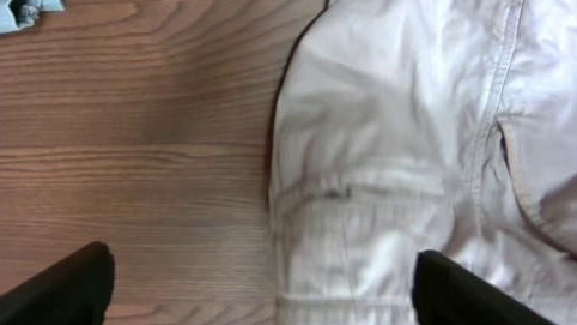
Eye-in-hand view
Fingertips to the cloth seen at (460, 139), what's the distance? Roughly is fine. I estimate 29 centimeters.
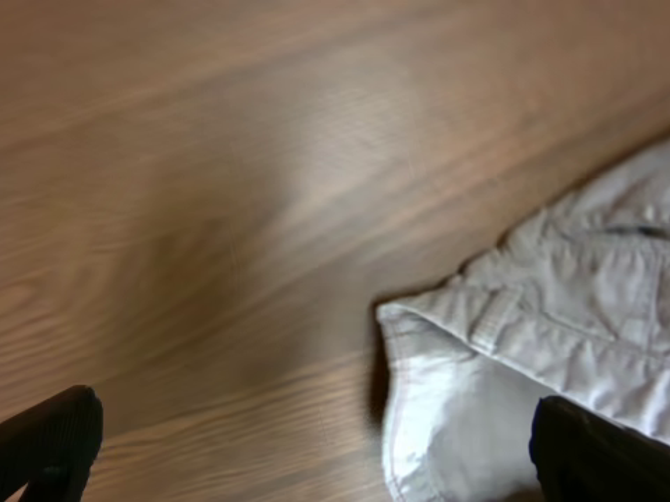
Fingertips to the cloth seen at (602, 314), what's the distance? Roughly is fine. I estimate 31 centimeters.
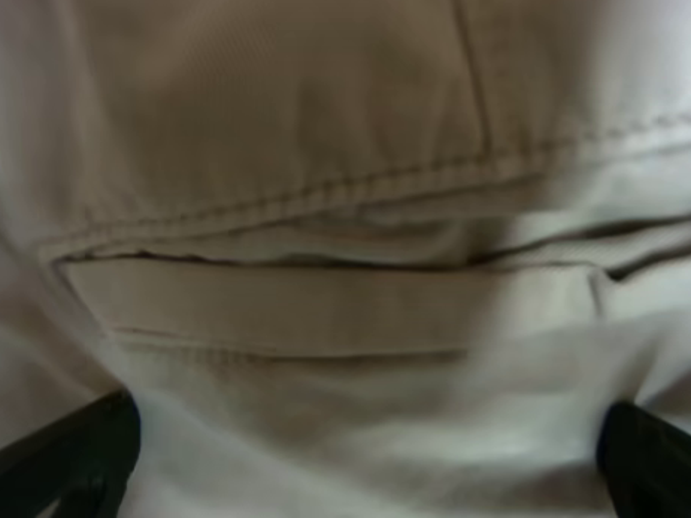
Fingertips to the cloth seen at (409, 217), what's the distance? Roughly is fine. I estimate 4 centimeters.
